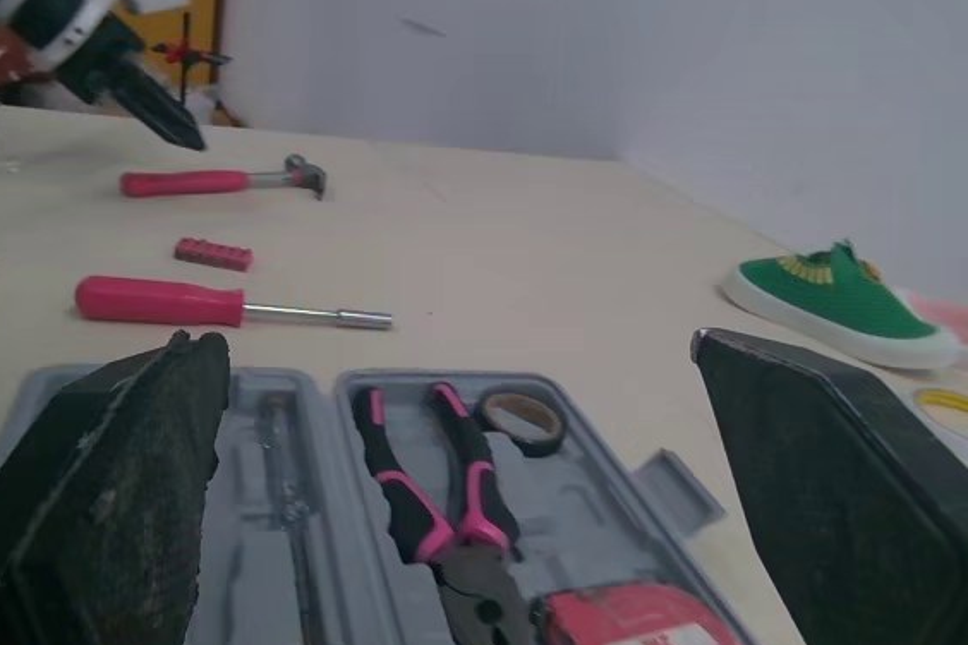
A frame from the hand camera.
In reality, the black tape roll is 4.2 centimeters wide.
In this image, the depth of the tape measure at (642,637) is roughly 20.9 centimeters.
